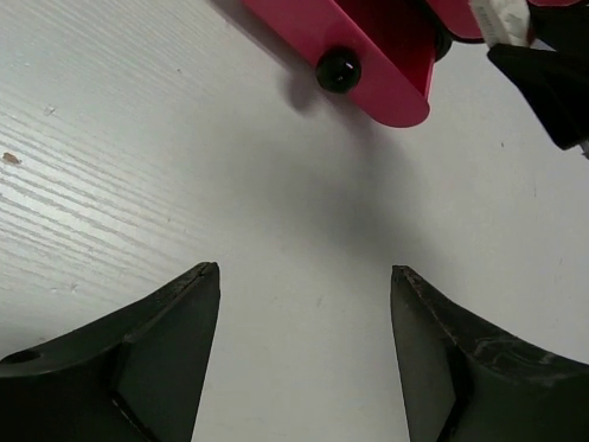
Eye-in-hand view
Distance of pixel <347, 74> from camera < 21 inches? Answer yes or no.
yes
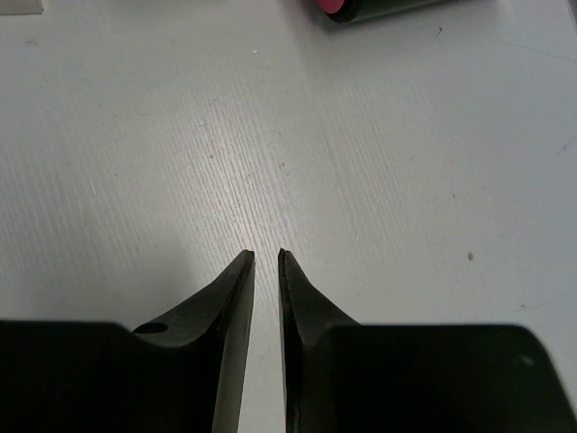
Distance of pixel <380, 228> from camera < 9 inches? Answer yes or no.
no
